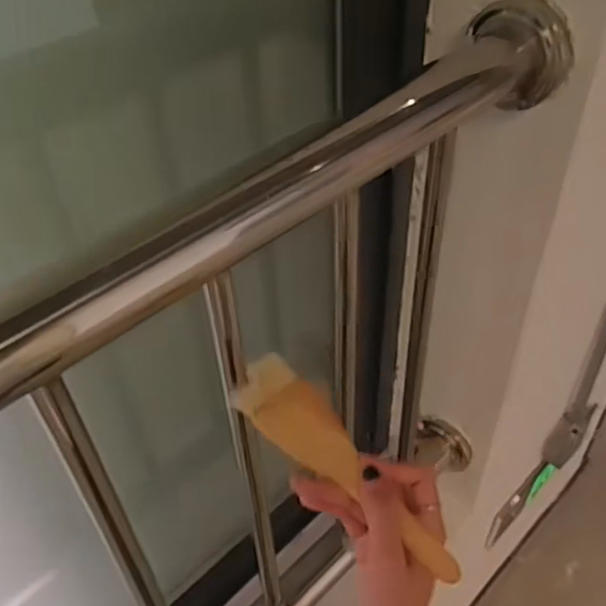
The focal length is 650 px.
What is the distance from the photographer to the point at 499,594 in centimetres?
138.6

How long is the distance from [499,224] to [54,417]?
457mm

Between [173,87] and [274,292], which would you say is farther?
[274,292]

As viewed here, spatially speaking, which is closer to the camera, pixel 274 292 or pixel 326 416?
pixel 326 416

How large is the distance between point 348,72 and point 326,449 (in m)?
0.325

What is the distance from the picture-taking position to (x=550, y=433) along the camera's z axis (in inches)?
42.78

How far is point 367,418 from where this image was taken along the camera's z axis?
37.12 inches

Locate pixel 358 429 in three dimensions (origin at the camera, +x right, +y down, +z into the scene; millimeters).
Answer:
(83, 187, 957)

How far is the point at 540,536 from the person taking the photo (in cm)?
141.2

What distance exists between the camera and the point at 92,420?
694mm

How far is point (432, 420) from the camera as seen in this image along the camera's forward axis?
34.17 inches

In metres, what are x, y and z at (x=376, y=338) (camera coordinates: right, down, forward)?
(0.092, 0.044, 0.813)

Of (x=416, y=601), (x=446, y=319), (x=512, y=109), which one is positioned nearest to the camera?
(x=416, y=601)

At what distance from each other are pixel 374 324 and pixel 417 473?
0.391 m

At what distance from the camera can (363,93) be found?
580mm

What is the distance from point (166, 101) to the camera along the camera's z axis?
578 mm

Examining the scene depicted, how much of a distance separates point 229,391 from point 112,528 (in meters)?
0.119

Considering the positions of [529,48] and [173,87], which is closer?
[529,48]

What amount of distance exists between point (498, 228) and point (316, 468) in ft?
1.080

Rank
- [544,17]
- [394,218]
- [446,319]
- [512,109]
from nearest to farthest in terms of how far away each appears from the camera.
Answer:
[544,17] → [512,109] → [394,218] → [446,319]

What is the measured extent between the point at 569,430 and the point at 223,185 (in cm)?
88.7

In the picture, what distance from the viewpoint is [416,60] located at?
581 mm

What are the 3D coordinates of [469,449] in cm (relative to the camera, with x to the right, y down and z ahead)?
(21.9, 19.3, 84.9)
